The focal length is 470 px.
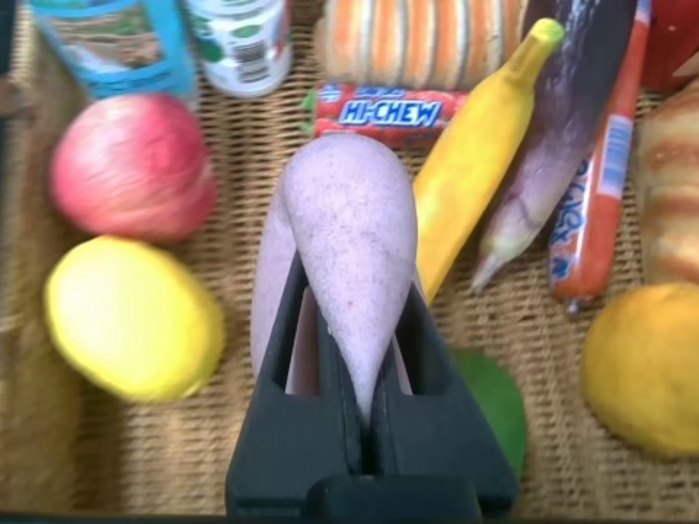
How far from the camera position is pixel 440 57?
242 millimetres

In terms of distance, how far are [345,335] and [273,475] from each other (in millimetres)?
26

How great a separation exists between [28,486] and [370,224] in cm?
17.6

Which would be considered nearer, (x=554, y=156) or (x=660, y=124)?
(x=554, y=156)

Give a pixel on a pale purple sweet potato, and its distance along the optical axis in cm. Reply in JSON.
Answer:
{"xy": [347, 204], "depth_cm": 9.3}

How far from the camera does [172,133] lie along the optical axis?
0.191 metres

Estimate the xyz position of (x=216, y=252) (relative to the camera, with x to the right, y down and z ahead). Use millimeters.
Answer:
(-71, -5, 244)

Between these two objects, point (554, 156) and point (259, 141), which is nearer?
point (554, 156)

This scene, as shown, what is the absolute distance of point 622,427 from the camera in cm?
21.2

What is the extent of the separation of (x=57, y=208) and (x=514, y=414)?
21.1cm

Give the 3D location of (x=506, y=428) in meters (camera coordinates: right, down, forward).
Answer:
(0.059, 0.063, 0.184)

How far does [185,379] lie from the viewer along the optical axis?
0.187 meters

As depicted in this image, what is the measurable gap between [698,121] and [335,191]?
240 mm

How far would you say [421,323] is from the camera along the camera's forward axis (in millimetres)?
97

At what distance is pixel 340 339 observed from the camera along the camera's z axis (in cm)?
8.5

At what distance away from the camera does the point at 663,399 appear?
0.192m

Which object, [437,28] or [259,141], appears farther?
[259,141]

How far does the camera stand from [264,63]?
239 mm
